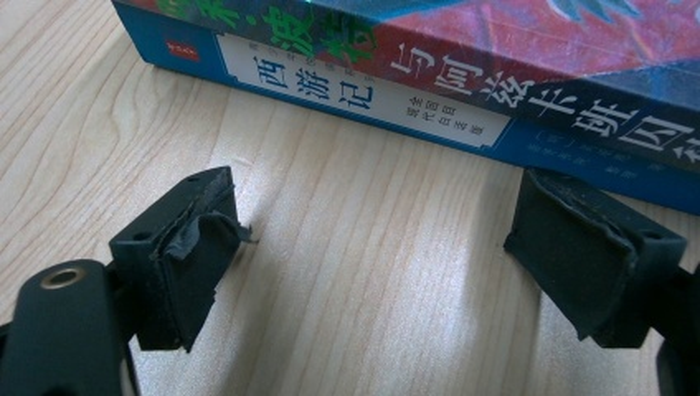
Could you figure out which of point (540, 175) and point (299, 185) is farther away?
point (299, 185)
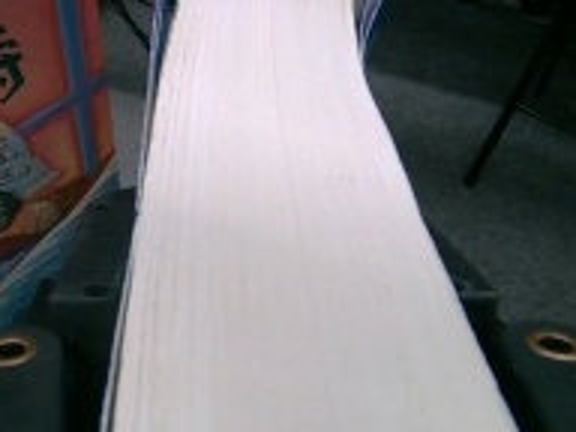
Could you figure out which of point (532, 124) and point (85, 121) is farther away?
point (532, 124)
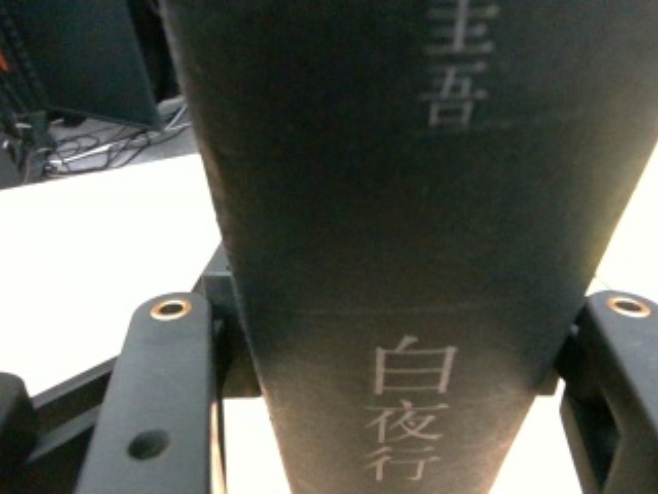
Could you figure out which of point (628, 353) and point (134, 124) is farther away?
point (134, 124)
